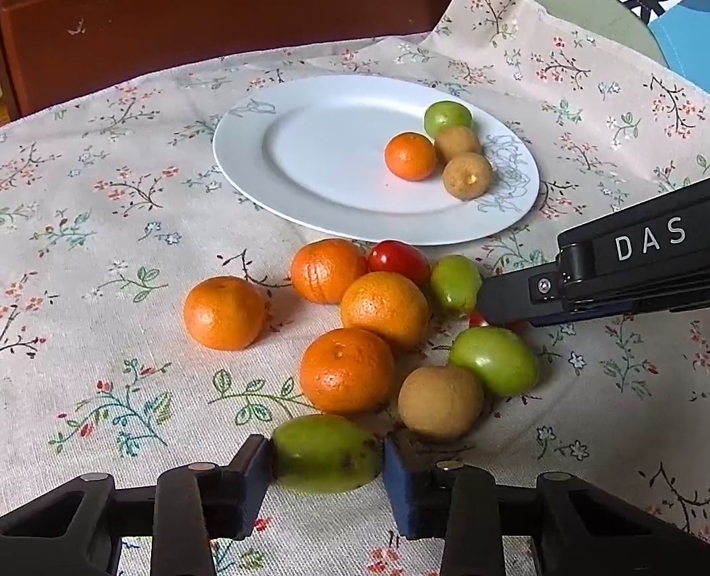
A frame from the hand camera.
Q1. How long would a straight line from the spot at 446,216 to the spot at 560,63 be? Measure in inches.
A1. 10

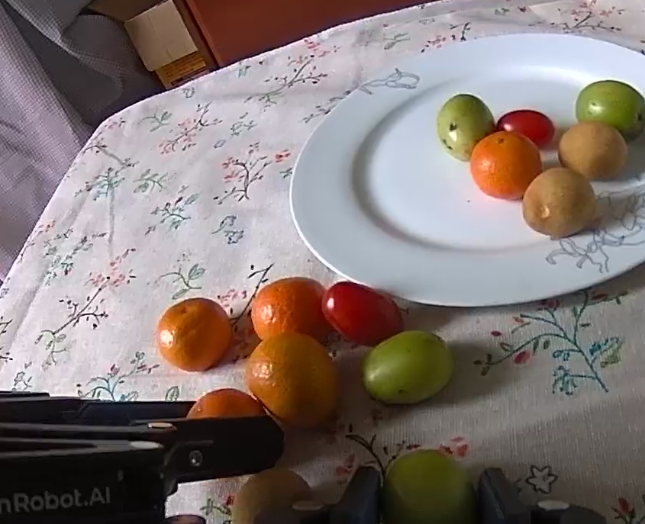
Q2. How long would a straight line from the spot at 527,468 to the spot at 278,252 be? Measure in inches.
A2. 6

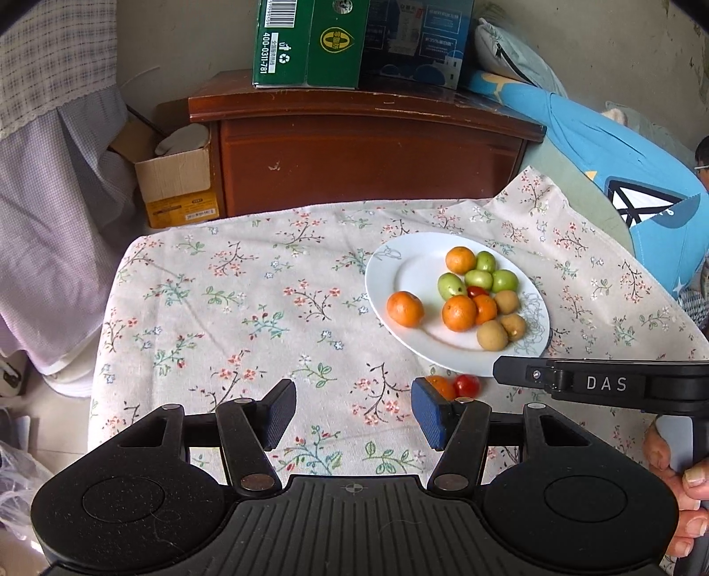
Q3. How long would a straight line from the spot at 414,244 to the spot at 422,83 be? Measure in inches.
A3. 14

